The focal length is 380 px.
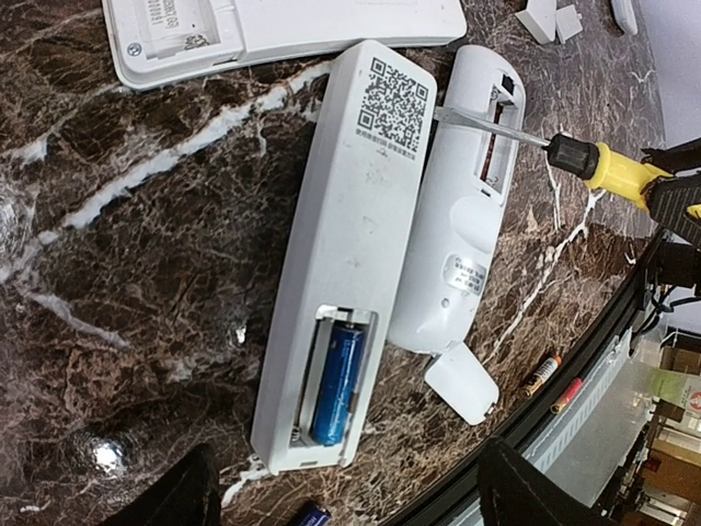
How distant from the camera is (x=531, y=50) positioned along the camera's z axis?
189 mm

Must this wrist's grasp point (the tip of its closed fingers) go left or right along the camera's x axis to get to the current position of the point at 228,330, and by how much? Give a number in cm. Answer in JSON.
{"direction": "left", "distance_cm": 3.9}

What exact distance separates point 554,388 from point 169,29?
32.8 centimetres

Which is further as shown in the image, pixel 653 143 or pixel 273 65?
pixel 653 143

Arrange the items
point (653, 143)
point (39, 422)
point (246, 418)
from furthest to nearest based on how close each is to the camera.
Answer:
point (653, 143) > point (246, 418) > point (39, 422)

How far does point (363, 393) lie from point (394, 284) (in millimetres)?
39

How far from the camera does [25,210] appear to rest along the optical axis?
8.0 centimetres

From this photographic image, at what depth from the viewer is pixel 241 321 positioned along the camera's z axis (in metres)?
0.120

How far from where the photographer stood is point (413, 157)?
0.399ft

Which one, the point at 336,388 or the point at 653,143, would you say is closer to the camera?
the point at 336,388

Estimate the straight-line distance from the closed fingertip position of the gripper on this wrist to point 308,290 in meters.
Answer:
0.050

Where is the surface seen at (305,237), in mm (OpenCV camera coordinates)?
(-11, -8, 111)

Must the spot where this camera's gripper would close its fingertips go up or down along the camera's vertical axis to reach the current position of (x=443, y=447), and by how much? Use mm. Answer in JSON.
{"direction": "down", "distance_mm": 49}

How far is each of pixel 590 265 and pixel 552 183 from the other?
0.103 m

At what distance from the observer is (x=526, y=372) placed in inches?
8.92

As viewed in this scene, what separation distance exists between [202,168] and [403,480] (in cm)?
17.8

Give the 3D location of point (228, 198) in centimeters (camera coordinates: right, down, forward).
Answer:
(-3.5, -2.0, 11.2)

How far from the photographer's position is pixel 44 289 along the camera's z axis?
3.37 inches

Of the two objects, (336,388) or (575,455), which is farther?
(575,455)

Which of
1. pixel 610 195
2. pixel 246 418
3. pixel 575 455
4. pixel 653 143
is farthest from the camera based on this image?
pixel 653 143

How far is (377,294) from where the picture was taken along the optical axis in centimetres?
12.1

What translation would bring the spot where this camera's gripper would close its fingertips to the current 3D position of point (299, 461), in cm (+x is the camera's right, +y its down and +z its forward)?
(-1.7, 1.4, 2.4)

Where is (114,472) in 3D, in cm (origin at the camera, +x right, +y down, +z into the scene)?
(-7.9, 7.3, 10.1)

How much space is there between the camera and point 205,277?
112mm

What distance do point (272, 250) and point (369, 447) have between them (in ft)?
0.337

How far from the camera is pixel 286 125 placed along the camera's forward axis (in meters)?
0.119

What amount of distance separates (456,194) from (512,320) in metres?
0.105
